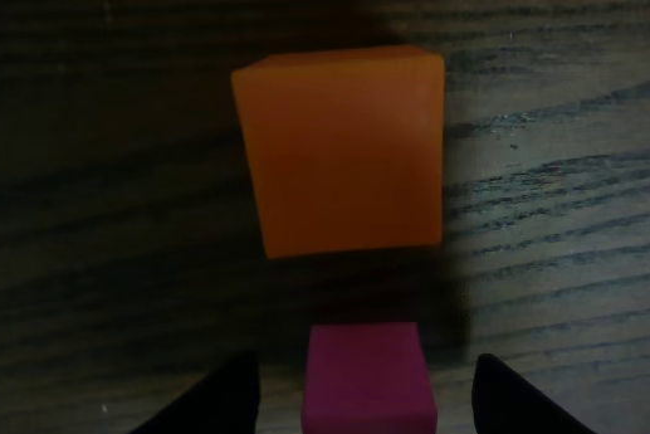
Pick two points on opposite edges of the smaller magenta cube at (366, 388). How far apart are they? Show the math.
Physical size ≈ 2.5 cm
Edge pixels: (306, 388), (430, 388)
Apparent size = 430 − 306 = 124 px
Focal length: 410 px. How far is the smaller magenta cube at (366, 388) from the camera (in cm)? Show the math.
Distance from the camera = focal length × physical size / apparent size = 410 × 2.5 / 124 = 8.3 cm
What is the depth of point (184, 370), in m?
0.103
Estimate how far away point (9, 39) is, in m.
0.069
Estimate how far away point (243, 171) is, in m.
0.081
